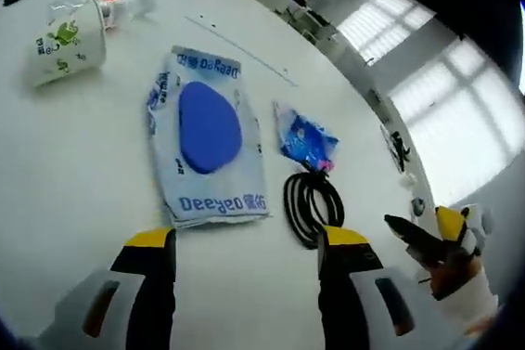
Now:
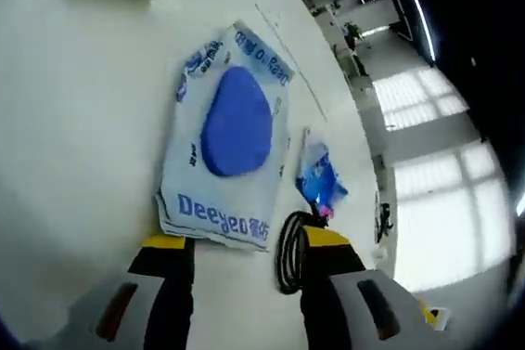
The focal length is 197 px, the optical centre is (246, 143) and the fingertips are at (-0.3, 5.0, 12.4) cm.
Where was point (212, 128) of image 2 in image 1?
[186, 141]
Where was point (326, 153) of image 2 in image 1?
[297, 116]
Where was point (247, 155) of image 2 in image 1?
[223, 148]
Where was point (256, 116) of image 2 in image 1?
[220, 114]
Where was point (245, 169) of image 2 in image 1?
[226, 159]
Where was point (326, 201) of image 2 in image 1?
[321, 156]
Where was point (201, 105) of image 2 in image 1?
[172, 128]
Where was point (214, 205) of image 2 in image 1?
[209, 196]
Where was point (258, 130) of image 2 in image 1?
[226, 124]
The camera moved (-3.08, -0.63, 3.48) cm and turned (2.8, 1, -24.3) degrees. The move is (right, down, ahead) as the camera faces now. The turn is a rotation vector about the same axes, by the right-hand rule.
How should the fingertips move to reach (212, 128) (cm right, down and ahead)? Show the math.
Same point in image 1: (186, 141)
Lens distortion: too large to triangulate
Depth ≈ 14.8 cm
Right of the camera = (x - centre x) · depth / focal length = (212 - 246) · 14.8 / 197 = -2.6 cm
Down from the camera = (y - centre y) · depth / focal length = (128 - 143) · 14.8 / 197 = -1.1 cm
Offset = (right, down, depth) - fingertips = (-2.6, -1.1, 14.8) - (-0.3, 5.0, 12.4) = (-2.3, -6.1, 2.4) cm
Between the fingers? no
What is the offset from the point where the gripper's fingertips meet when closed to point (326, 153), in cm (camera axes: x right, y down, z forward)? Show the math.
Same point in image 1: (297, 116)
Lens distortion: too large to triangulate
Depth ≈ 27.6 cm
Right of the camera ≈ 11.9 cm
Down from the camera ≈ 1.5 cm
Offset = (right, down, depth) - fingertips = (11.9, 1.5, 27.6) - (-0.3, 5.0, 12.4) = (12.2, -3.5, 15.2) cm
Between the fingers? no
